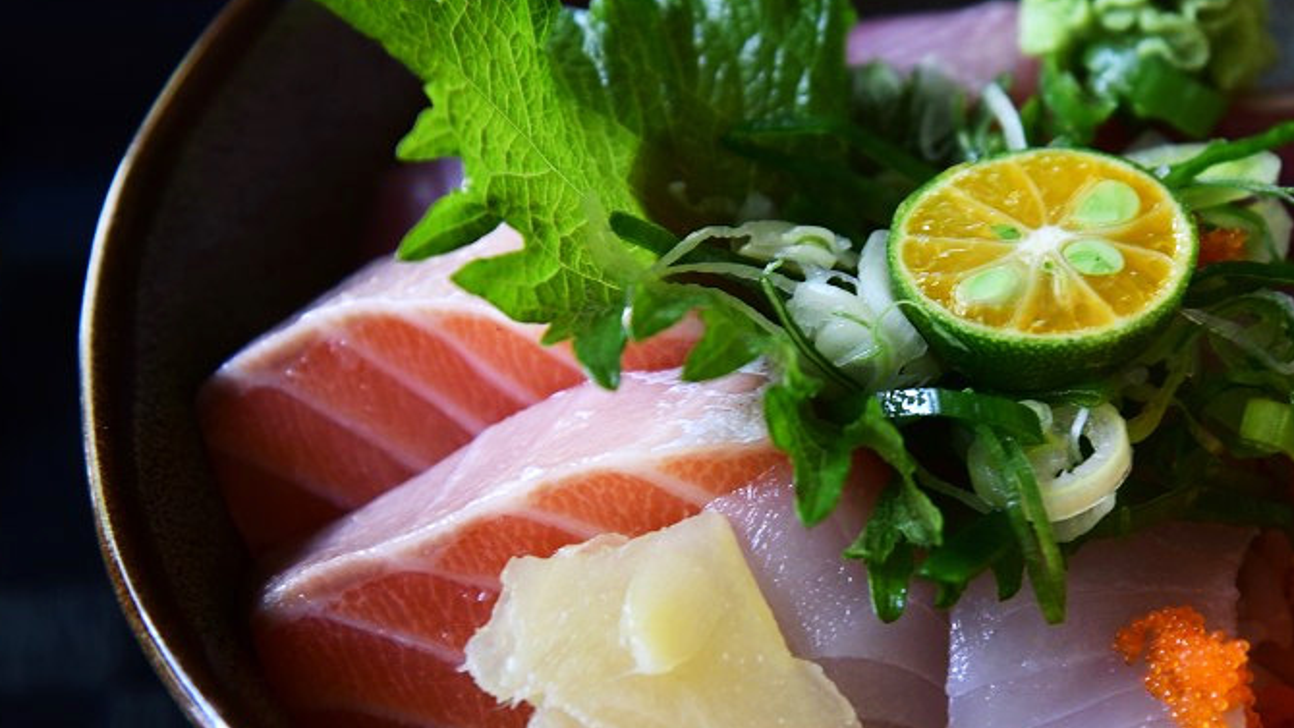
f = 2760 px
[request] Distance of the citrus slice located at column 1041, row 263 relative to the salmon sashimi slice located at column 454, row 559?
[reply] 0.06 metres
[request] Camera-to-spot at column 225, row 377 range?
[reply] 0.26 metres
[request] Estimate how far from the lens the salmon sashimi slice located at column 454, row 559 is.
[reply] 0.25 metres
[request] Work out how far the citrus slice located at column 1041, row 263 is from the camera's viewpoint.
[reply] 0.24 metres
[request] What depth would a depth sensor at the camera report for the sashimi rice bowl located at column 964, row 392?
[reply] 0.24 metres
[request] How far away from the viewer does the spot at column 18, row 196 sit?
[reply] 0.34 metres
